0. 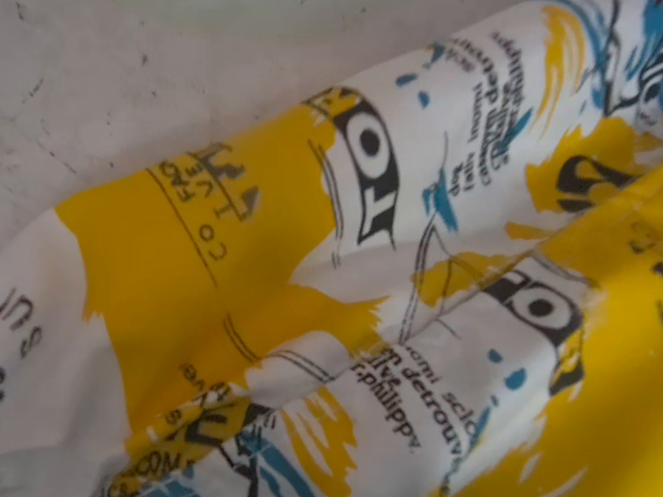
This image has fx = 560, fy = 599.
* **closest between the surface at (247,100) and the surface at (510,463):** surface at (510,463)
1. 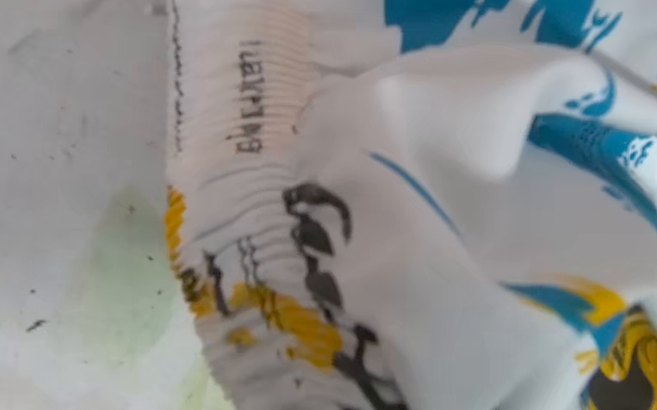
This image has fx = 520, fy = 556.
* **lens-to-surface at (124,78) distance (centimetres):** 14.5
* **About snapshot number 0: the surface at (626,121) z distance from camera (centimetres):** 16.9
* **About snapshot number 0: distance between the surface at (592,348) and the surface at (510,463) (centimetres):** 3.1
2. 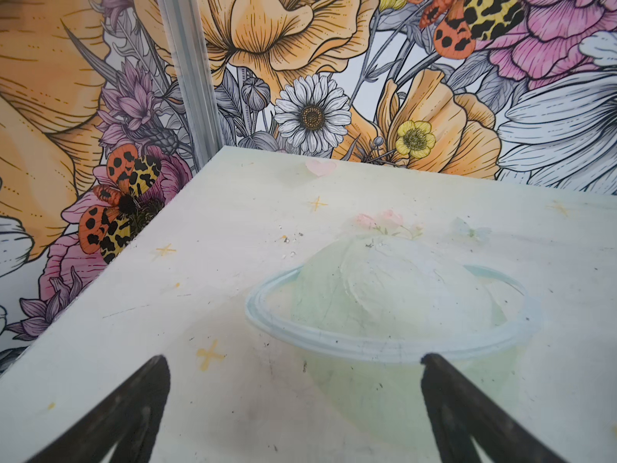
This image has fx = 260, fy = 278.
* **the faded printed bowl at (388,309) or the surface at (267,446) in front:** surface at (267,446)
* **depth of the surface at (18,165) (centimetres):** 21.8
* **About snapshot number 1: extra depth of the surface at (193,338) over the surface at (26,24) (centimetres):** 2.1
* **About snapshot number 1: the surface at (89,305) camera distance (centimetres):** 15.0
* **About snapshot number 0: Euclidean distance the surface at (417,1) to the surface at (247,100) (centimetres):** 5.7
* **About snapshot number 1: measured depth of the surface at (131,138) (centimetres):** 14.7
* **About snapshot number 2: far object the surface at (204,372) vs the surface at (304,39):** surface at (304,39)
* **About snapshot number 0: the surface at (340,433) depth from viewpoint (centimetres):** 11.1
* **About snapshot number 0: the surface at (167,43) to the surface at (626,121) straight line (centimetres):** 12.5
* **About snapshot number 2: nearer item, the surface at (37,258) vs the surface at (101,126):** surface at (37,258)
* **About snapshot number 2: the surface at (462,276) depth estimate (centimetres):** 28.0
